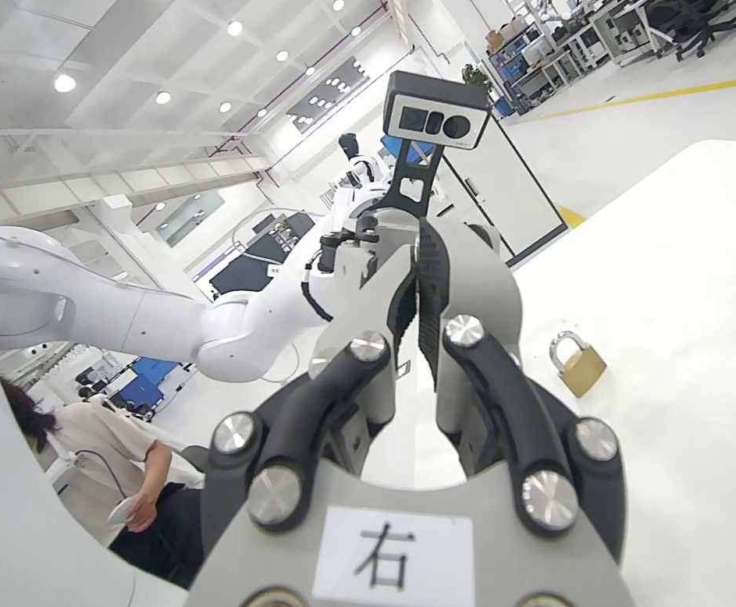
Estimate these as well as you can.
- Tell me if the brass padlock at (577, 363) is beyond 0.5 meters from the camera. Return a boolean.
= False
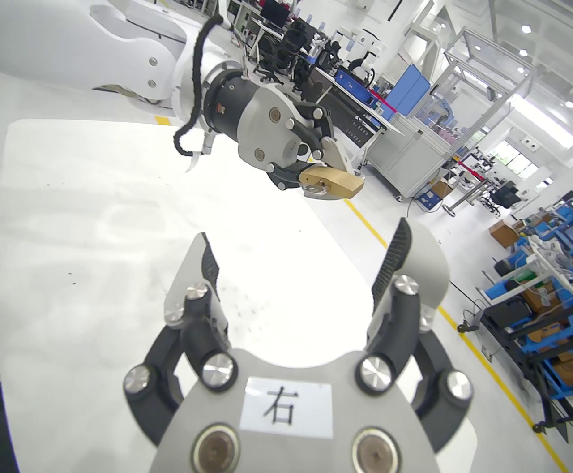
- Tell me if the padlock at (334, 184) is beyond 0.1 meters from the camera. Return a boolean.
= True
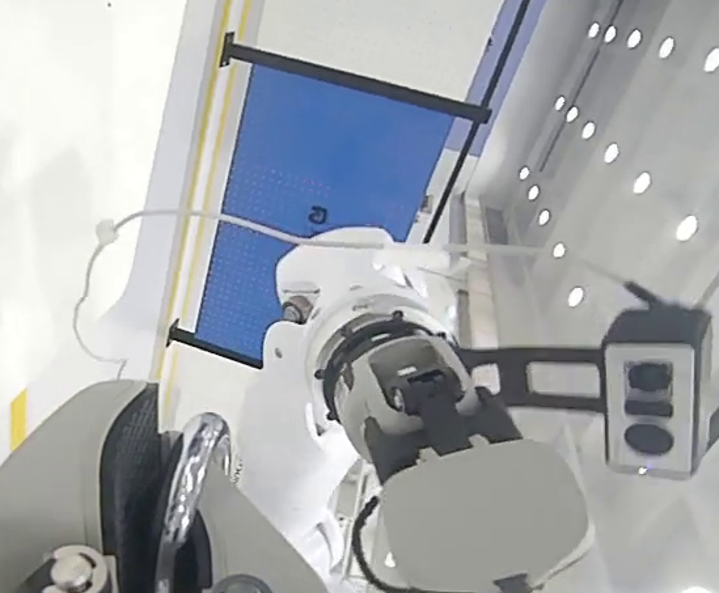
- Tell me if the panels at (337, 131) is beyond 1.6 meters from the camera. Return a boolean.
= True
